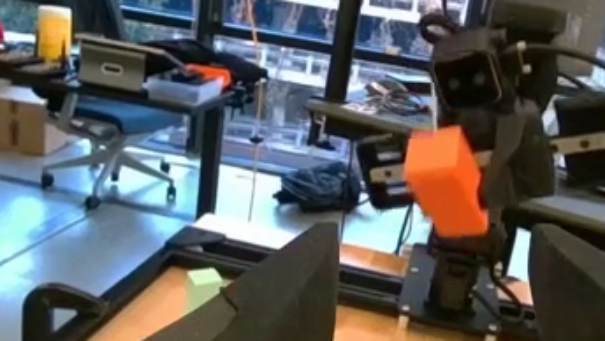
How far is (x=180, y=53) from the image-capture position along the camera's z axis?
7.606ft

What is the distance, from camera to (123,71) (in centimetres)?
204.5

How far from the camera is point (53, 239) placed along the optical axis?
104.10 inches

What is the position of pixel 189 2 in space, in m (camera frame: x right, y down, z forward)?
(-0.688, -1.041, 3.608)

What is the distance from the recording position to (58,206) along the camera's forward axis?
297.2cm

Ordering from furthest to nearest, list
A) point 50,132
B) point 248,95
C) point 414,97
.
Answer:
point 50,132
point 248,95
point 414,97

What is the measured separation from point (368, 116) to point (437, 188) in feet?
2.72

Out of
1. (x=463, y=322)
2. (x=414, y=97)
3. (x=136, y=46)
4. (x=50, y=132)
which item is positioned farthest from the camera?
(x=50, y=132)

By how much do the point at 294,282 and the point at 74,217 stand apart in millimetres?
3005

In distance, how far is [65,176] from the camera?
3269 millimetres

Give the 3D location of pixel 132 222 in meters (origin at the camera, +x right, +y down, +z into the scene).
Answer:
(-0.803, 0.247, 2.888)

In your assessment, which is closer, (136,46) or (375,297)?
(375,297)

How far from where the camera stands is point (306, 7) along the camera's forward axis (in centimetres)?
346.7

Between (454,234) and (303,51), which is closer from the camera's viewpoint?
(454,234)

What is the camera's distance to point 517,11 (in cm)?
43.4

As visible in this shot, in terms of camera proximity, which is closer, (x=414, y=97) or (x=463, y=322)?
(x=463, y=322)

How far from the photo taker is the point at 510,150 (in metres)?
0.35

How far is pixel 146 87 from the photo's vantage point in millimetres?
2025

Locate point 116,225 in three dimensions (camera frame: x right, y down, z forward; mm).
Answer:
(-863, 259, 2848)

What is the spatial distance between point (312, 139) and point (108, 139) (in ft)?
6.93

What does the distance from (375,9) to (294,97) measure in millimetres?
749

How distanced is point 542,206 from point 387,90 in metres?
0.48

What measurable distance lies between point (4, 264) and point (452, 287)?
2.17m
